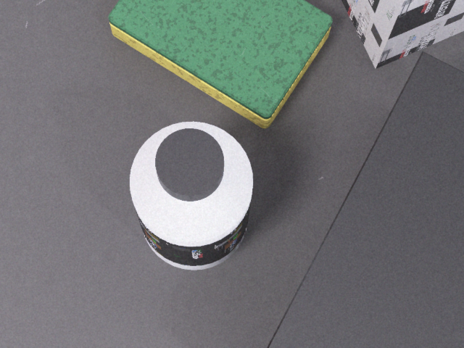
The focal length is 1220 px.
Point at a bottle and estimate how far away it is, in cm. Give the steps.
Position in the image: (192, 194)
Edges: (131, 196), (251, 196)
Size in the image = 251 − 131 = 120 px
True size ≈ 5.5 cm
Distance from the camera = focal length × true size ÷ size in the image = 1220 × 5.5 ÷ 120 = 55.9 cm
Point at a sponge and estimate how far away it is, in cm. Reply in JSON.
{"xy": [228, 46], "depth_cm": 64.5}
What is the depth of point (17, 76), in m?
0.67
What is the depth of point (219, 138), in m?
0.56
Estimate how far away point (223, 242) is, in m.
0.58
